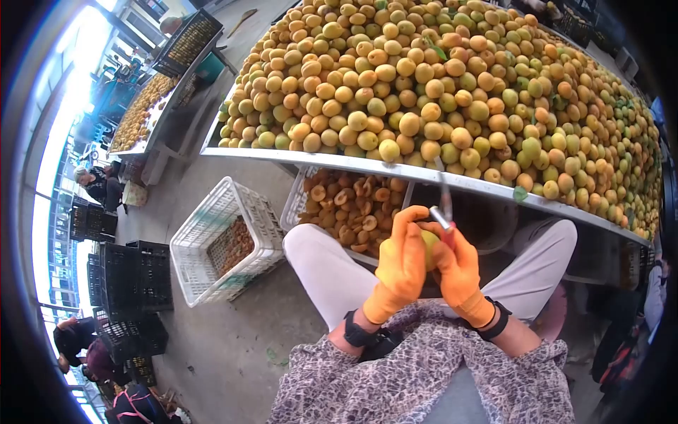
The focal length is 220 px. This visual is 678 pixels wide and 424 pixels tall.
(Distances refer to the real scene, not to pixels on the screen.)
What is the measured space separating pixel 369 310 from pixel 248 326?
890 mm

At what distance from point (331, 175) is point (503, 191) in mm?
526

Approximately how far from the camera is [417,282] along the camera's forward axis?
0.778 ft

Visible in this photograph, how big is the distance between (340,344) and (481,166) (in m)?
0.436

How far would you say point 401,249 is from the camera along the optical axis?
24.4 cm

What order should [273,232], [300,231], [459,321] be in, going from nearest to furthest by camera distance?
[459,321] < [300,231] < [273,232]

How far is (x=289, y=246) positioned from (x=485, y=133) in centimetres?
52.6

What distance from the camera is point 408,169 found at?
412mm

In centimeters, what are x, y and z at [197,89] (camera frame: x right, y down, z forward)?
(-134.0, -108.4, 135.0)

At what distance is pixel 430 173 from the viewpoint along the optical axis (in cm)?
39.8

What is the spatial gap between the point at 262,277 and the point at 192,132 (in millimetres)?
1075

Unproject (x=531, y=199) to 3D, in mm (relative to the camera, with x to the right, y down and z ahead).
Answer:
(391, -27, 336)

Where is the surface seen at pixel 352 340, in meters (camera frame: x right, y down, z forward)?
(0.007, 0.194, 0.285)

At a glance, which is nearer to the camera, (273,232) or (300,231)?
(300,231)

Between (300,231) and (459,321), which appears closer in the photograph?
(459,321)

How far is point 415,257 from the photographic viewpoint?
0.232m

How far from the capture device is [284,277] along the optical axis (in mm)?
853

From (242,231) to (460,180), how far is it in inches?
36.95

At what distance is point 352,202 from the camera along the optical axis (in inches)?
26.22

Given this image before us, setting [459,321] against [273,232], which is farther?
[273,232]

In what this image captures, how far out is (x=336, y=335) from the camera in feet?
1.009

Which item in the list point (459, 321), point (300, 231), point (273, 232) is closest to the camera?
point (459, 321)

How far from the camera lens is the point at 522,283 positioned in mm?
329
